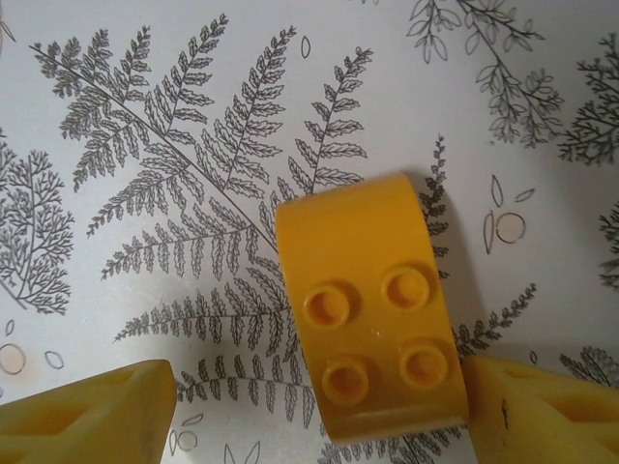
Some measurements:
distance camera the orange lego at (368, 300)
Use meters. approximately 0.08 m
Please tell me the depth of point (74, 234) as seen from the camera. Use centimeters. approximately 11 cm
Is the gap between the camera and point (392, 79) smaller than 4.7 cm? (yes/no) no
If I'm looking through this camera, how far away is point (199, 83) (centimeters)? approximately 10 cm
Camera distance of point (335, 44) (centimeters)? approximately 9 cm
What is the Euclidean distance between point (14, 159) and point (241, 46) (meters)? approximately 0.07 m
